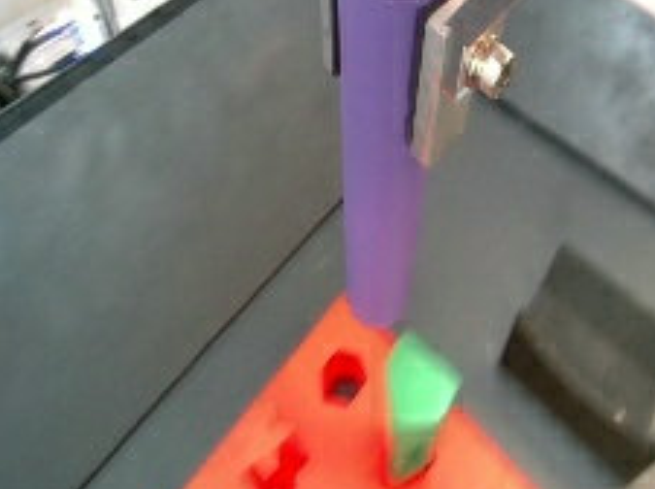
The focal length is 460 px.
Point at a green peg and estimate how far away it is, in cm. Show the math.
Pixel: (423, 385)
Opposite edges: (391, 407), (449, 407)
Apparent span = 449 − 391 = 58 px
Actual span ≈ 3.2 cm
Depth = focal length × actual span / apparent span = 460 × 3.2 / 58 = 25.4 cm
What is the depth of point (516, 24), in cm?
56.9
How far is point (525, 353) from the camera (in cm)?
38.0
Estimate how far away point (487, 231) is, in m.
0.492
